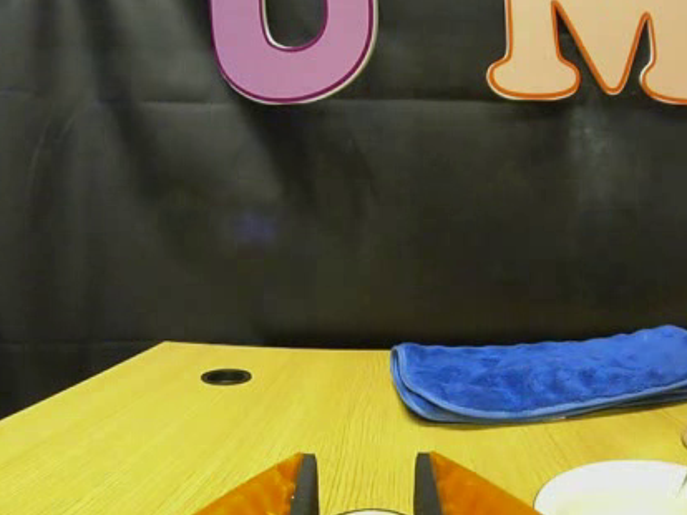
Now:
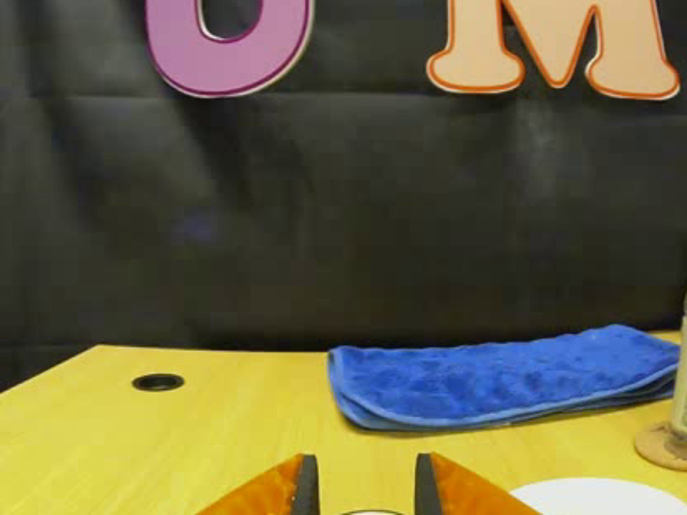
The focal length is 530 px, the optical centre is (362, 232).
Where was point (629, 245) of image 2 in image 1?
[683, 247]
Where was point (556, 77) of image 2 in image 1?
[611, 84]
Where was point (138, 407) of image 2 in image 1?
[206, 401]
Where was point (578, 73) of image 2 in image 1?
[632, 80]
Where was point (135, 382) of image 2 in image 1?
[202, 377]
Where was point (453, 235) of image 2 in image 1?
[513, 237]
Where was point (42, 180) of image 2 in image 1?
[112, 182]
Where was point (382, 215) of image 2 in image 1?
[445, 218]
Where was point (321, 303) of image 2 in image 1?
[386, 302]
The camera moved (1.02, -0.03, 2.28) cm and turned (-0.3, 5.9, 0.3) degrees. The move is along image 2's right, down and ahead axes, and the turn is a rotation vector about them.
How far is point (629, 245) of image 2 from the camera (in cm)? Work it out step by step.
Same point in image 1: (683, 247)
Lens distortion: too large to triangulate
Depth ≈ 59.9 cm
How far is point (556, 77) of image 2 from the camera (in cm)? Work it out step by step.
Same point in image 1: (611, 84)
Lens distortion: too large to triangulate
Depth ≈ 56.6 cm
